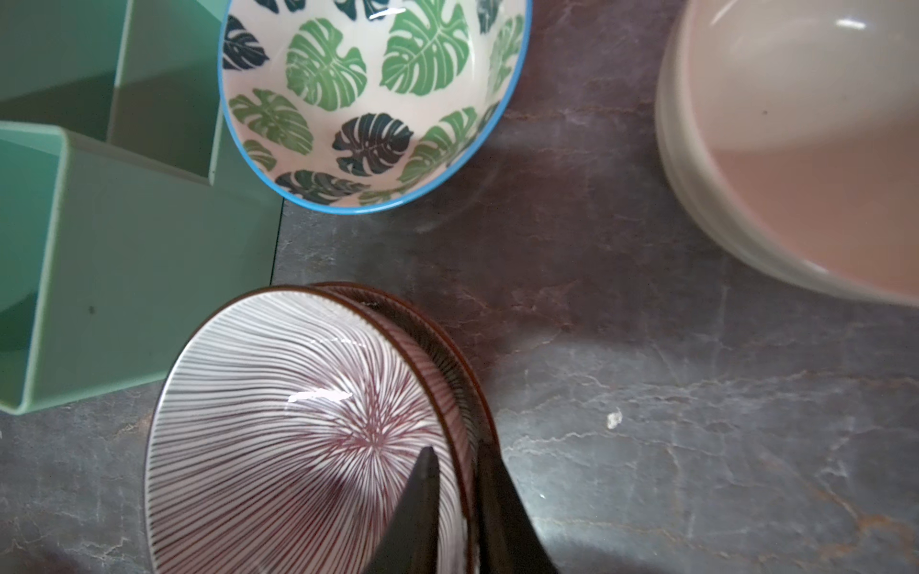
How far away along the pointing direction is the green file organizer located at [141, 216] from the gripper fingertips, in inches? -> 2.0 in.
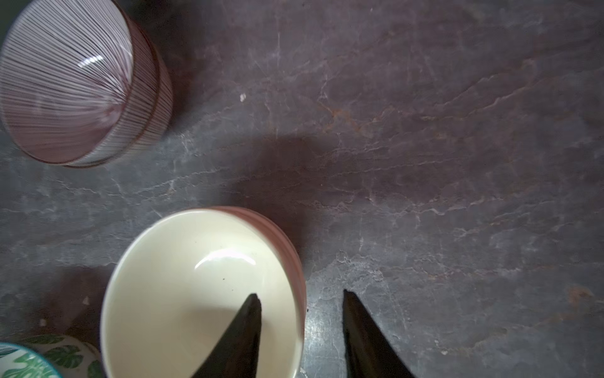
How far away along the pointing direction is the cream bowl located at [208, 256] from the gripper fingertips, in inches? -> 2.4 in.
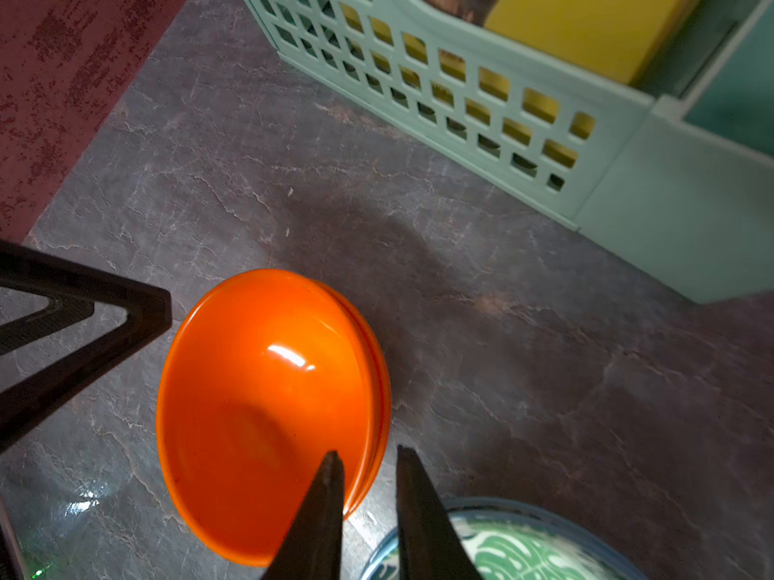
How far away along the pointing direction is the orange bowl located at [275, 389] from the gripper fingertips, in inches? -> 2.9 in.
